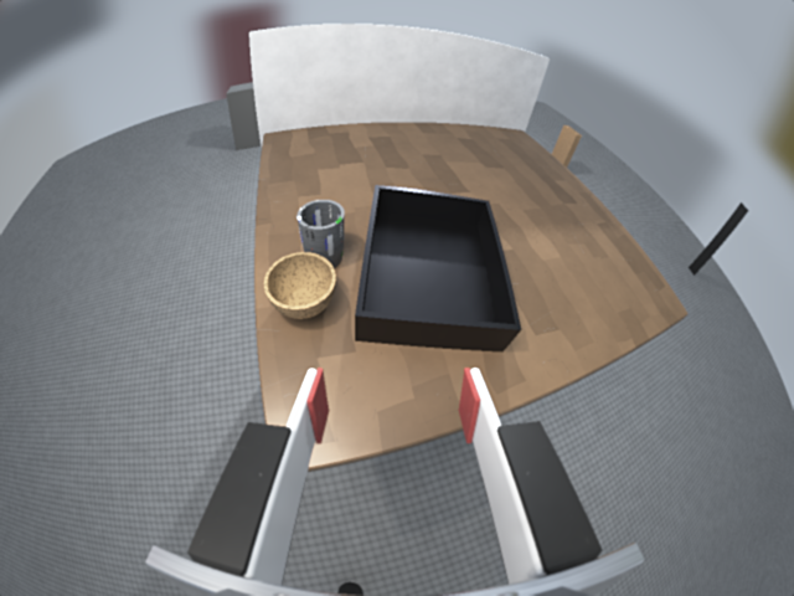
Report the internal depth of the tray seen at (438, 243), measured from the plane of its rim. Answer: approx. 46 millimeters
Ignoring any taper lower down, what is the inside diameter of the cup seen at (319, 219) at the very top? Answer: approx. 48 millimeters
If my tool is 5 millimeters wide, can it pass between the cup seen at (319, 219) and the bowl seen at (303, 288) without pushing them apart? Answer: yes
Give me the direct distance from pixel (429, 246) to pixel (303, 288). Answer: approx. 184 millimeters
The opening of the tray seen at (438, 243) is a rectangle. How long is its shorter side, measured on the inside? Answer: approx. 161 millimeters
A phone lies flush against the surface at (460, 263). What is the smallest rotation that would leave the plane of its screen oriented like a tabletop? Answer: approx. 0°
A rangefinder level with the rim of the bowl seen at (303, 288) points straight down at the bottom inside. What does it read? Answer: approx. 41 millimeters
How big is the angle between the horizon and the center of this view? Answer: approx. 53°
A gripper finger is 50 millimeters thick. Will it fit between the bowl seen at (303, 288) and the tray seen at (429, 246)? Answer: no
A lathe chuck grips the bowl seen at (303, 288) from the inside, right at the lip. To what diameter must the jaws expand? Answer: approx. 73 millimeters
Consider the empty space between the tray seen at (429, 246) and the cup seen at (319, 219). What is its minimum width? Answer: approx. 28 millimeters
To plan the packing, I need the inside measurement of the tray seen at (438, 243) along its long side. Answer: approx. 214 millimeters
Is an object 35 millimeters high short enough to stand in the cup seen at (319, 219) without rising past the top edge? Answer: yes
